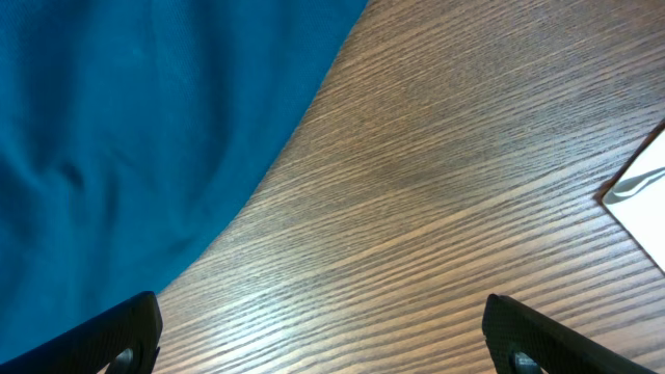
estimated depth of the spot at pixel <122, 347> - 7.7 cm
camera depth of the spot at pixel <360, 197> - 17.9 cm
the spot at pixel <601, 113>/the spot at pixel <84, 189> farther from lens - The spot at pixel <84, 189>
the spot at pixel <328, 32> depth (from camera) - 15.5 cm
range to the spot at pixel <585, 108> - 15.7 cm
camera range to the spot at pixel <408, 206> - 17.9 cm
